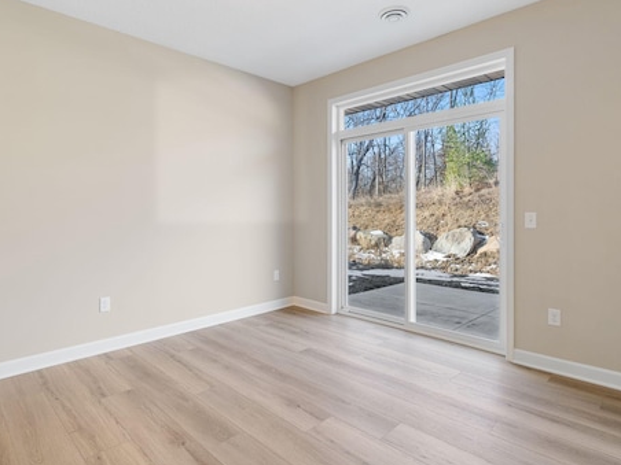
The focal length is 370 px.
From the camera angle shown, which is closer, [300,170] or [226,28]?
[226,28]

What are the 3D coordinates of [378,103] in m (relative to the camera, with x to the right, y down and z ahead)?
(0.71, -1.37, 3.88)

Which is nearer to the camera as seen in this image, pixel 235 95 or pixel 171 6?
pixel 171 6

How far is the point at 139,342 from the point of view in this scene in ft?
10.7

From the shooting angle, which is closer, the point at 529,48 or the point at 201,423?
the point at 201,423

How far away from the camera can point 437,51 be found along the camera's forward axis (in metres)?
3.26

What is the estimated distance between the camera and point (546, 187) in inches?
110

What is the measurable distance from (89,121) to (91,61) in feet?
1.63

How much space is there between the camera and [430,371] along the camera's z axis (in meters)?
2.77

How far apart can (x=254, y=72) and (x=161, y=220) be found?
195 cm

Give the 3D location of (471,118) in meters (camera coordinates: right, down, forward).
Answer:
(1.37, -0.98, 3.19)

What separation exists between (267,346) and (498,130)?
8.70 ft

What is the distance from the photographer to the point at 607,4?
2.48 meters

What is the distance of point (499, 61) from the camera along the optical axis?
2.98 meters

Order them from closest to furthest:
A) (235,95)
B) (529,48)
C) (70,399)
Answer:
(70,399) → (529,48) → (235,95)

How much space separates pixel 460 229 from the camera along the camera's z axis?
3.36 metres

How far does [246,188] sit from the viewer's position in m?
4.08

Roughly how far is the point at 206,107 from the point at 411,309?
2.86 m

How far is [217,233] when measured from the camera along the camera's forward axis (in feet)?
12.6

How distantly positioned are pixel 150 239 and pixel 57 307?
0.88 metres

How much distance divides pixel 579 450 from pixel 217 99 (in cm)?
382

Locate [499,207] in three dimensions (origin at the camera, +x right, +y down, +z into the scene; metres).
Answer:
(1.54, -0.21, 3.09)

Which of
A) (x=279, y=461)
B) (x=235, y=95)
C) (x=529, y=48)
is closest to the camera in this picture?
(x=279, y=461)
